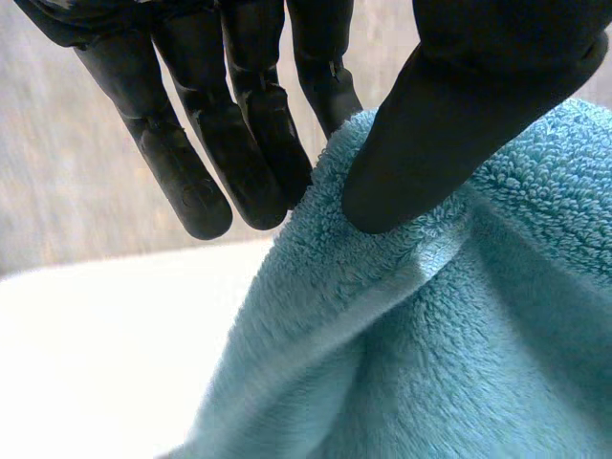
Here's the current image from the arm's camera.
**Question:** The surface at (202,371) vs the surface at (108,172): is the first one farther from the camera?
**Answer:** nope

**Question:** What's the z-distance of the surface at (292,69) from the camera? Measure in mm.
**Answer:** around 634 mm

**Question:** What distance is the surface at (232,240) from the camera at? Measure in mm.
**Answer:** around 685 mm

**Question:** Is the surface at (69,313) farther from the camera than the surface at (142,220), or is it the other way around?
**Answer:** the surface at (142,220)

**Question:** In this picture, how far from the camera is the surface at (31,302)? Measure in mm.
**Answer:** around 487 mm

